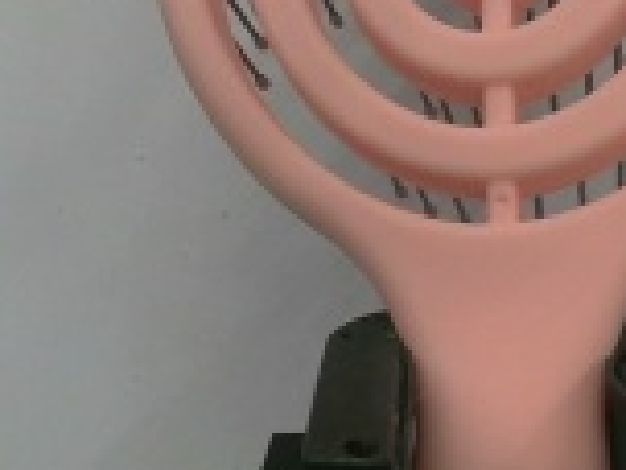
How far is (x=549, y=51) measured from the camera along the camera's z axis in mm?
86

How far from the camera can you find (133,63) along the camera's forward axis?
0.175m

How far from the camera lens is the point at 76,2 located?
0.185m

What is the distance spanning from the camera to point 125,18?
0.181 metres

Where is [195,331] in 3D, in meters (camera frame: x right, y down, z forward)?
(-0.019, 0.016, 0.149)

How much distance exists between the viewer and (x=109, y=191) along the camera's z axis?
164 mm

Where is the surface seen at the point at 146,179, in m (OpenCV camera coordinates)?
(-0.029, -0.009, 0.164)

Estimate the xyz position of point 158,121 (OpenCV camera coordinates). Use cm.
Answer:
(-2.7, -2.0, 16.8)

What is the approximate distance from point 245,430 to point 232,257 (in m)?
0.030

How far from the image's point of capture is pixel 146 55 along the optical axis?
176mm

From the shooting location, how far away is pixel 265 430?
13.9cm

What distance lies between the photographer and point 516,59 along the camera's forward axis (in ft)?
0.284

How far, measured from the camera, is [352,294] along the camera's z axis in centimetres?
14.6
